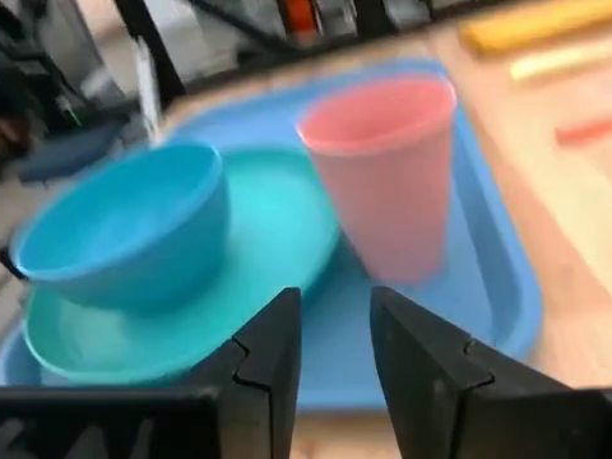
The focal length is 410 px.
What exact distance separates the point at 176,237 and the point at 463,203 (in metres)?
0.180

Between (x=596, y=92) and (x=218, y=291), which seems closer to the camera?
(x=218, y=291)

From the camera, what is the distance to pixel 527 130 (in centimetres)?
31.4

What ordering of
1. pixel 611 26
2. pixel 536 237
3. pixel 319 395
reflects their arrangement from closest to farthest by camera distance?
pixel 319 395 → pixel 536 237 → pixel 611 26

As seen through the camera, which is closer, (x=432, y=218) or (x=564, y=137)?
(x=432, y=218)

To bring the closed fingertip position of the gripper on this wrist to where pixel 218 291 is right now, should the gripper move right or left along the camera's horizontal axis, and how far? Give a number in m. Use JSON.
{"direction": "left", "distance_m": 0.062}

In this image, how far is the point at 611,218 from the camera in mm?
238

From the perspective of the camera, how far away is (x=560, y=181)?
26.8cm

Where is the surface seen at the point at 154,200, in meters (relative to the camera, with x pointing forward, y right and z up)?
(0.282, -0.105, 0.020)

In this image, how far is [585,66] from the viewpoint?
14.15 inches

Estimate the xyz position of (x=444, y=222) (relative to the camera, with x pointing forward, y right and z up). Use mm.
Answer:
(223, 74, 4)

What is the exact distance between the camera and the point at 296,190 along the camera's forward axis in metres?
0.302

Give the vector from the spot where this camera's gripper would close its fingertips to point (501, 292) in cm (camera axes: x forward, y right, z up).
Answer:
(10.2, 9.2, -1.3)

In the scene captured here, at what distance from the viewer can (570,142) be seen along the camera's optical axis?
11.54 inches

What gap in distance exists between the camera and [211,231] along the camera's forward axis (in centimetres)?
23.6

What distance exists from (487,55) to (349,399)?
0.379m

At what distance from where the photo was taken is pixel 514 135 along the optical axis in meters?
0.312

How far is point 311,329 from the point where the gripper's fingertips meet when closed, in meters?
0.124

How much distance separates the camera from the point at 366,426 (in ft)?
0.608

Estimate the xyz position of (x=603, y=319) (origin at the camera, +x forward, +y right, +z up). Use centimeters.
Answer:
(19.7, 14.1, -4.3)

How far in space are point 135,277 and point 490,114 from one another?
11.68 inches

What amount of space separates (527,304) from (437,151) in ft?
0.266

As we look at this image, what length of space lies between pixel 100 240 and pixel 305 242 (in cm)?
13.6

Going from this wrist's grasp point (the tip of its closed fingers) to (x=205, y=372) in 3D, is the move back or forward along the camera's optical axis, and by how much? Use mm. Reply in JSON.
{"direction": "back", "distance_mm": 48}

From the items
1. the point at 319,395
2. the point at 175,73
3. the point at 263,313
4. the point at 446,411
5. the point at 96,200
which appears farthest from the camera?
the point at 175,73

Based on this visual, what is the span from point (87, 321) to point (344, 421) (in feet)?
0.591

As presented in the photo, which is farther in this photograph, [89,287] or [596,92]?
[596,92]
